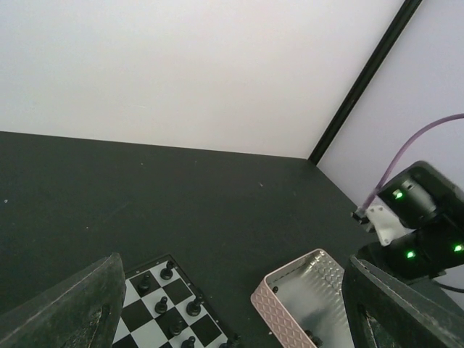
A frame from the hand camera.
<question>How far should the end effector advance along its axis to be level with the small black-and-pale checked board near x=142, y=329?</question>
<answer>14.6 centimeters</answer>
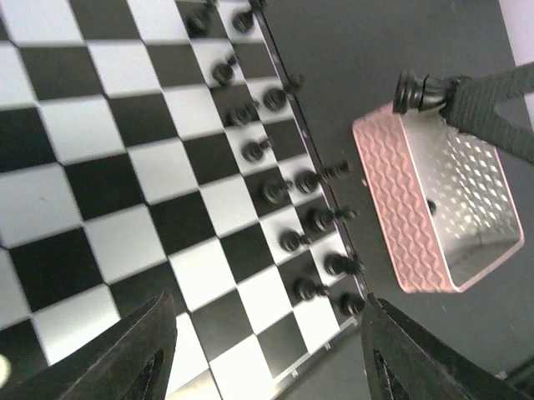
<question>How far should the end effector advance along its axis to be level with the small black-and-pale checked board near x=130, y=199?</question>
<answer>8.4 centimeters</answer>
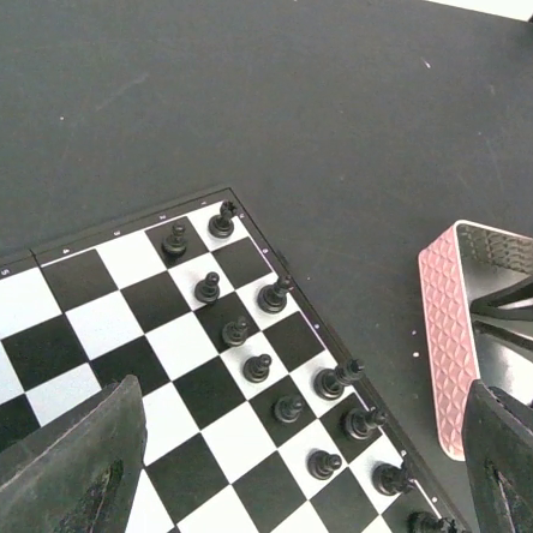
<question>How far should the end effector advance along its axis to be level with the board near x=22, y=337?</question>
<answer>12.7 centimeters</answer>
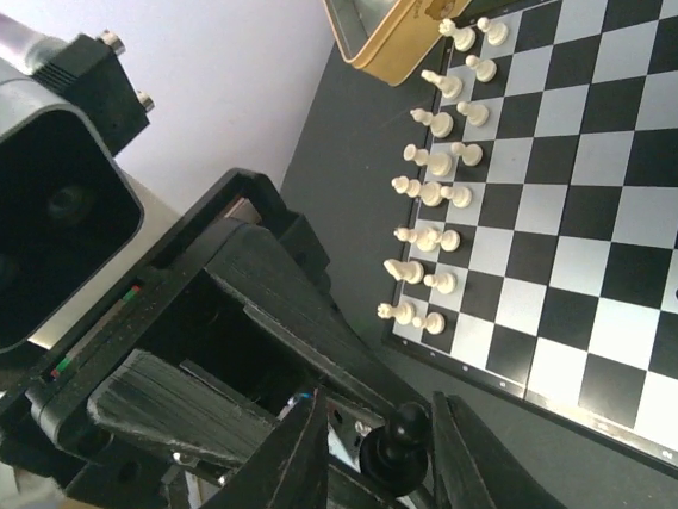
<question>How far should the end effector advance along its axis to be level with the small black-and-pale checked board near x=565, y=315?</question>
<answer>16.2 centimeters</answer>
